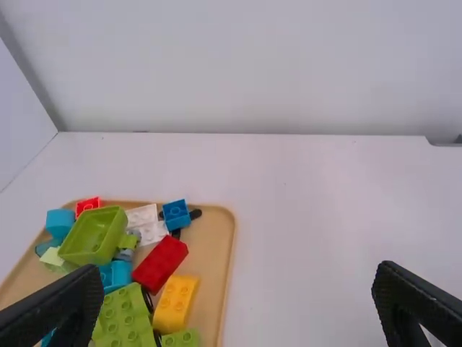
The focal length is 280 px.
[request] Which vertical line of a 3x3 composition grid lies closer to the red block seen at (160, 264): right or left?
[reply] left
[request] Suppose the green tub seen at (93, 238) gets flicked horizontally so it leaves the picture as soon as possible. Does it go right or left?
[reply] left
